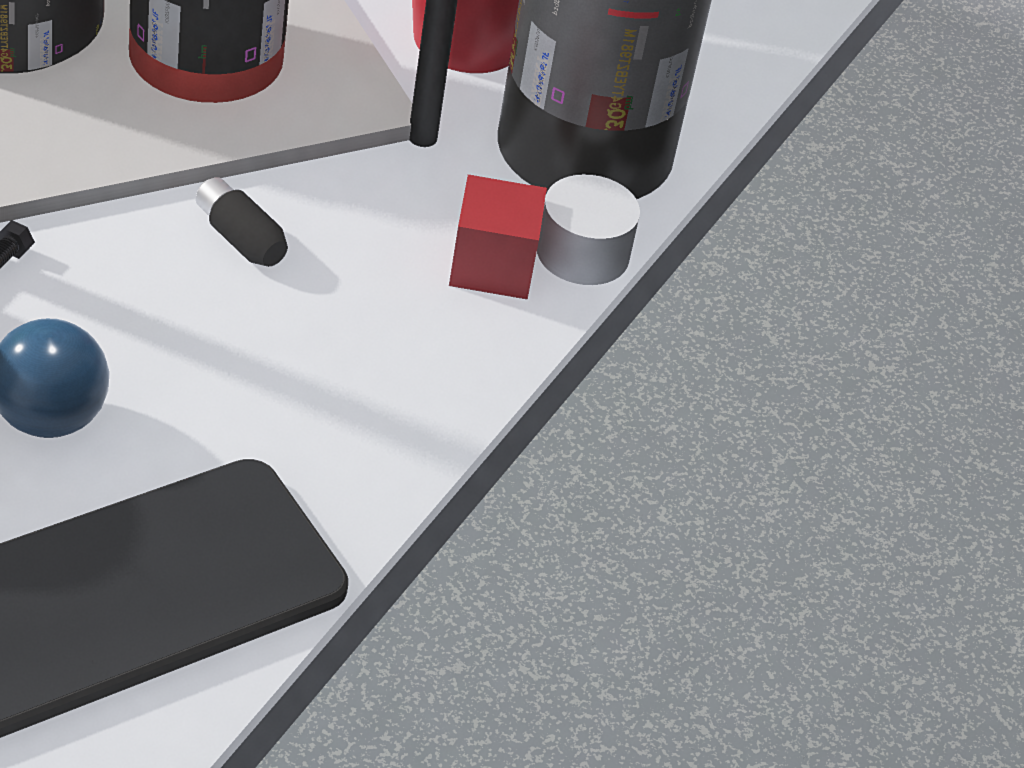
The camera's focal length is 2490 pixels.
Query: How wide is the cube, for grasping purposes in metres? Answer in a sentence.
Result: A gripper closing on the cube needs an opening of about 0.031 m.
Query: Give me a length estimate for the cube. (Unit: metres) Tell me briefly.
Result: At full length, the cube measures close to 0.045 m.
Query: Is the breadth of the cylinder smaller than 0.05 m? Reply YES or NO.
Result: YES
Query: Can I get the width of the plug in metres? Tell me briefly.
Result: The plug is approximately 0.018 m in width.
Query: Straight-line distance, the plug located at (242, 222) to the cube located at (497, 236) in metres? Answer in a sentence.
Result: The direct distance between the plug located at (242, 222) and the cube located at (497, 236) works out to 0.100 m.
